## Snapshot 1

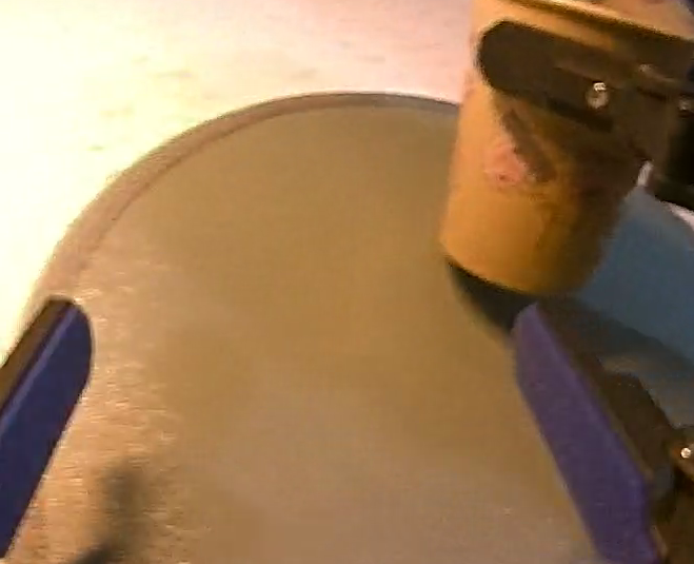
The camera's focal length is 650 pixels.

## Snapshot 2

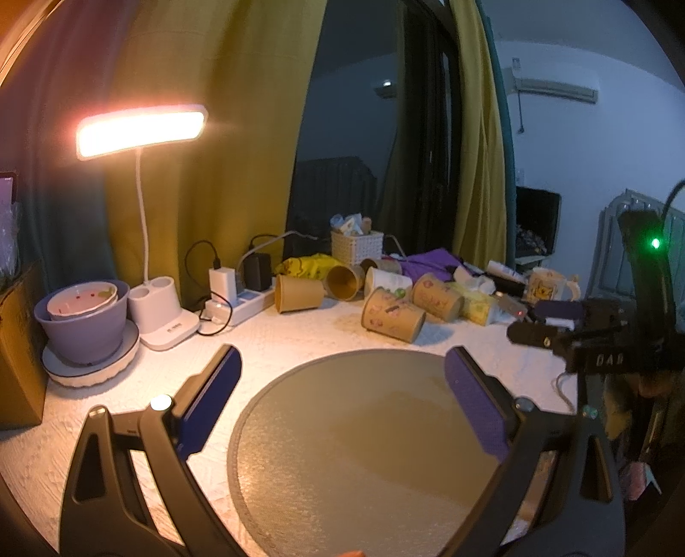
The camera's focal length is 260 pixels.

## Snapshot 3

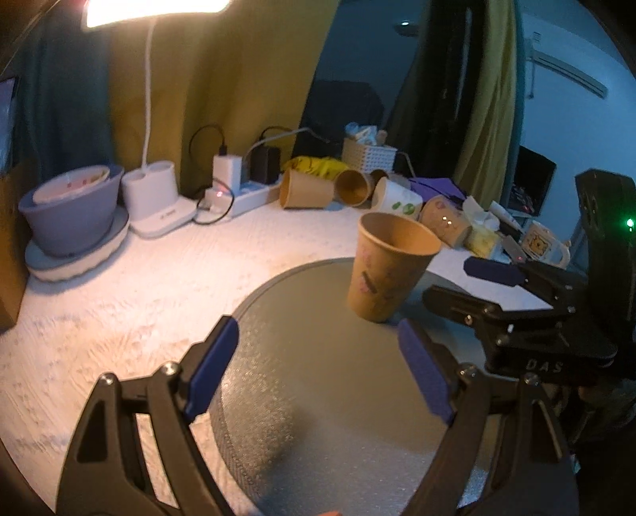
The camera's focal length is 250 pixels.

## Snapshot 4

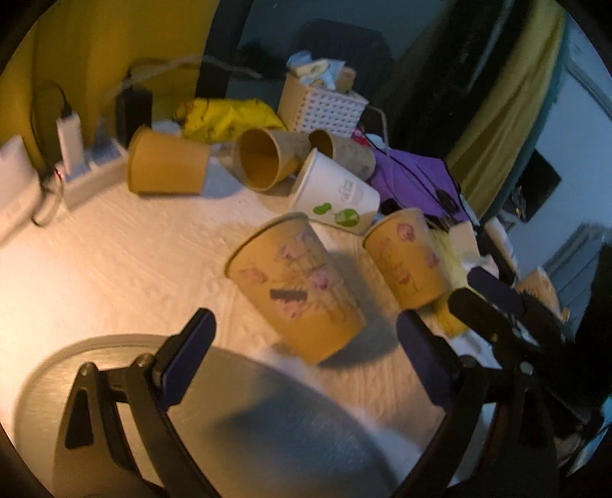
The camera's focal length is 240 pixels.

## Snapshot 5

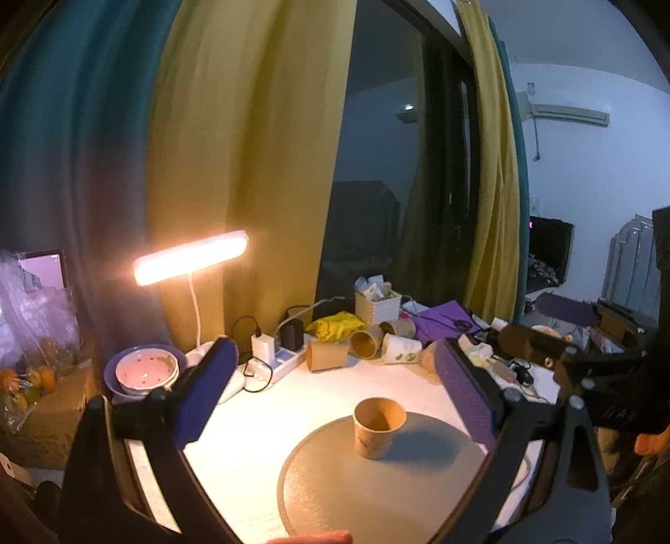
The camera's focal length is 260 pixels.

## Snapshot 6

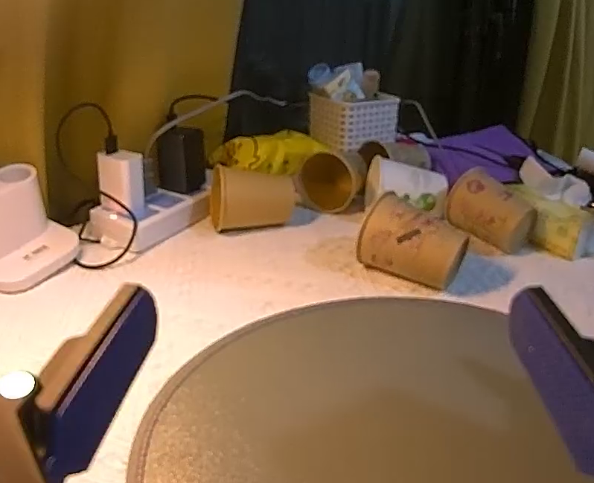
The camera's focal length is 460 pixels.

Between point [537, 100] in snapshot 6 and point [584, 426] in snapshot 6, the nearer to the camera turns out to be point [584, 426] in snapshot 6.
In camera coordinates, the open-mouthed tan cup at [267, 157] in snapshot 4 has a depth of 25 cm.
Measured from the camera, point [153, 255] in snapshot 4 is 17 cm away.
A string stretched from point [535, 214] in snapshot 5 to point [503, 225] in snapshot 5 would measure 90 cm.
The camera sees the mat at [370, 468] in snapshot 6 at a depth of 22 cm.
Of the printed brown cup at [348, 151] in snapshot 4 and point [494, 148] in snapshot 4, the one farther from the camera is point [494, 148] in snapshot 4.
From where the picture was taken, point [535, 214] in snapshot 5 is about 148 cm away.
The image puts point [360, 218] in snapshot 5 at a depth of 105 cm.
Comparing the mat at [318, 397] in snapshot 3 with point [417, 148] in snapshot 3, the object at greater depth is point [417, 148] in snapshot 3.
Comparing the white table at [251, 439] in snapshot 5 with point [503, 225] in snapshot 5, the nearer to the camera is the white table at [251, 439] in snapshot 5.
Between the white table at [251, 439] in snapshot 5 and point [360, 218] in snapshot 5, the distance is 90 cm.
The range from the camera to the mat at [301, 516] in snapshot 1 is 15 cm.
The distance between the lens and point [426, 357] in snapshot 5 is 50 cm.
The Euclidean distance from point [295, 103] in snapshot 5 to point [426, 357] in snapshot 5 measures 58 cm.
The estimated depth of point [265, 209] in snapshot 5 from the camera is 47 cm.
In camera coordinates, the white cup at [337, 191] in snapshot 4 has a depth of 21 cm.
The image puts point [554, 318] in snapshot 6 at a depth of 9 cm.
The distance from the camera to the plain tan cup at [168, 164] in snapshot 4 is 18 cm.
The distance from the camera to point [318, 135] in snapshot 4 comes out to 27 cm.
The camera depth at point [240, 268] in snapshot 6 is 41 cm.
